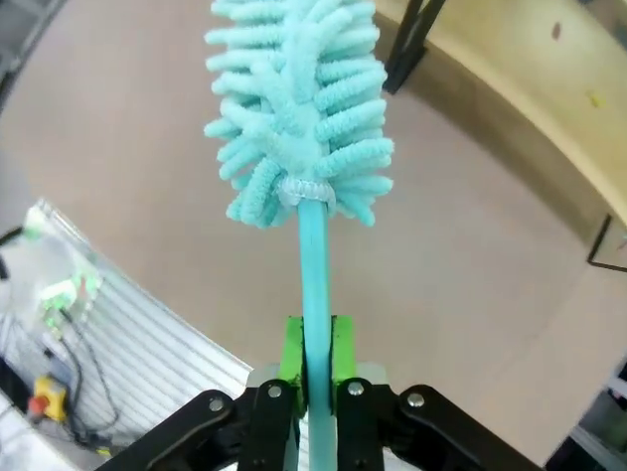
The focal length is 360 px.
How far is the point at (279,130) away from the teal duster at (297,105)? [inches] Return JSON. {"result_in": 0.4}
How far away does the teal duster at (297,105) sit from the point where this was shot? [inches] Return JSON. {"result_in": 4.3}
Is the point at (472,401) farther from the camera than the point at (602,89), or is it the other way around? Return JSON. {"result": "point at (472,401)"}
